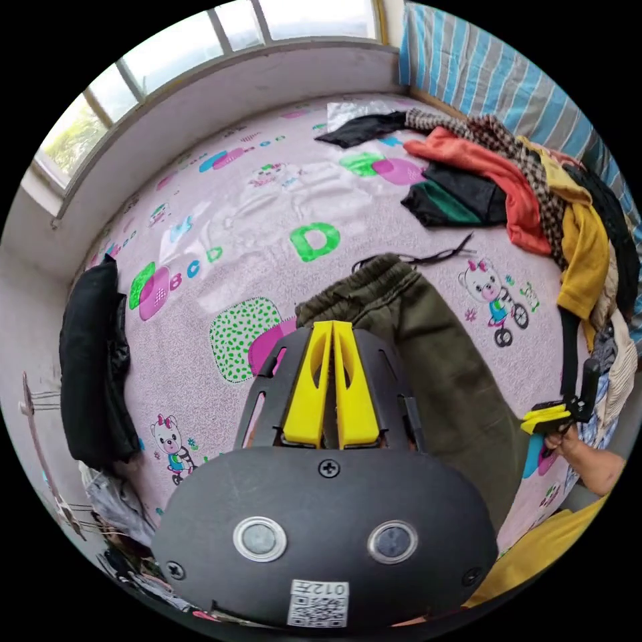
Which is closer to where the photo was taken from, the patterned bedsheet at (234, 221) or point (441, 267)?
point (441, 267)
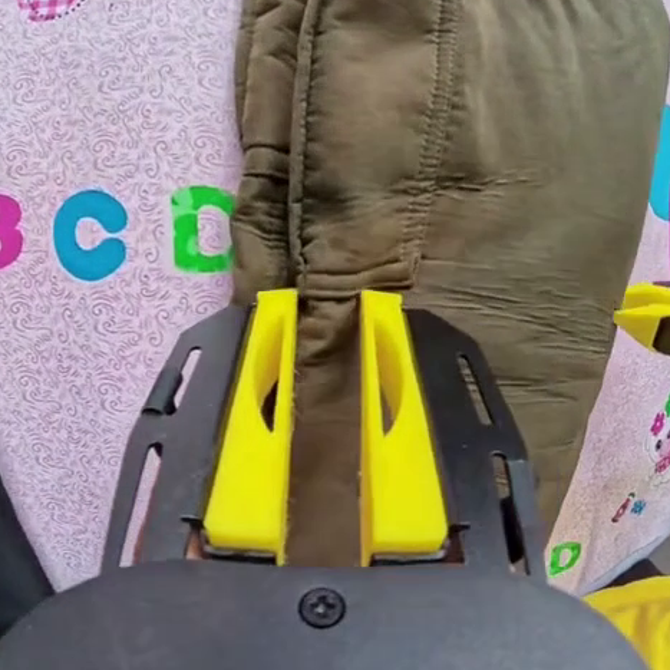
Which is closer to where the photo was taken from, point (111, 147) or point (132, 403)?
point (111, 147)
